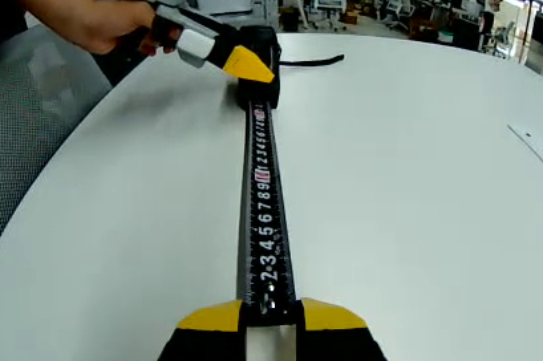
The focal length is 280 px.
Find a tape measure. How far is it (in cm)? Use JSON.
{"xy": [264, 246], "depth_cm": 14.3}
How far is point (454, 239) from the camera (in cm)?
15.9
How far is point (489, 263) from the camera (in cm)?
13.9
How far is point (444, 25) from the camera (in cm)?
361.6
